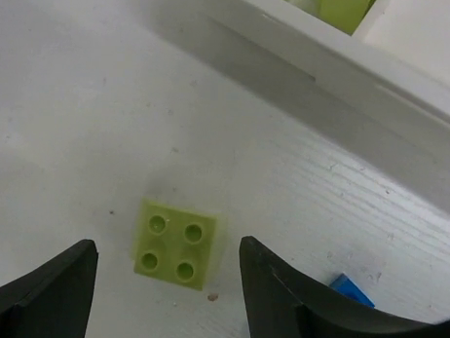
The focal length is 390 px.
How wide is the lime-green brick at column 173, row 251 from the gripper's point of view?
It measures about 1.3 in.
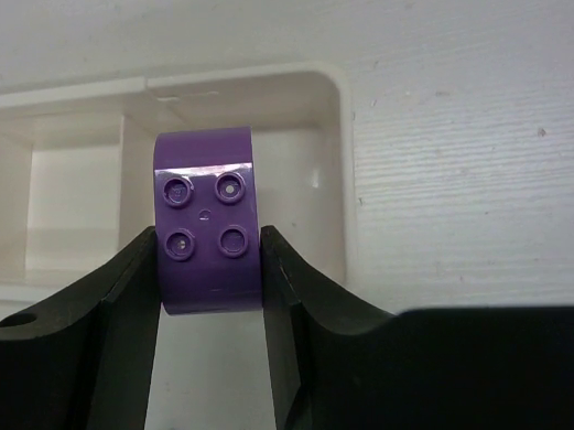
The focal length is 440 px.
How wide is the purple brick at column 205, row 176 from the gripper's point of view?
It measures about 1.2 in.
